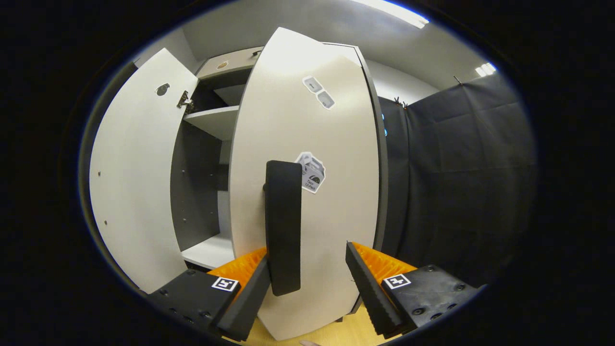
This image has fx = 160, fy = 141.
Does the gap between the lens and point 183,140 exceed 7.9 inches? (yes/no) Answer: yes
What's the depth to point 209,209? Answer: 17 inches
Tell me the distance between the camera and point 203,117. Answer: 13 inches
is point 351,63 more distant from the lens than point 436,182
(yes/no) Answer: no
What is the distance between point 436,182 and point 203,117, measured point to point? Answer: 48 inches
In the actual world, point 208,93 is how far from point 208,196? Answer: 16 inches
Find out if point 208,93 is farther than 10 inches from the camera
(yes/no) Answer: yes
